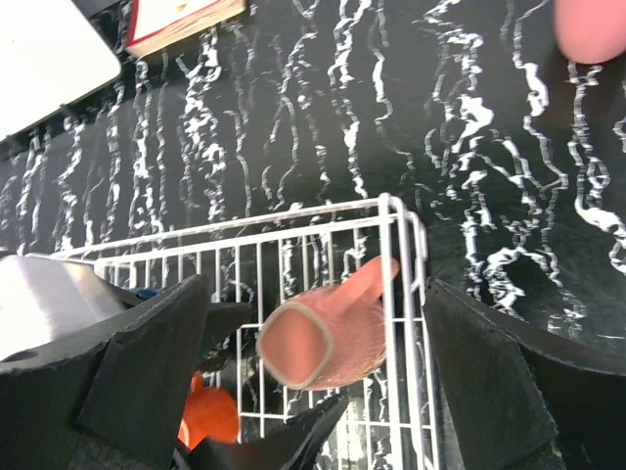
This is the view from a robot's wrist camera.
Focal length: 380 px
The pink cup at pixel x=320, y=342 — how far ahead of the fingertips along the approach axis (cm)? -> About 2.3 cm.
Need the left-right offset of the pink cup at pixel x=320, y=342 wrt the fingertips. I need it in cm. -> 0.4 cm to the right.
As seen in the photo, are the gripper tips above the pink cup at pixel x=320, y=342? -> Yes.
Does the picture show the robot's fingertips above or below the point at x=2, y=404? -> Above.
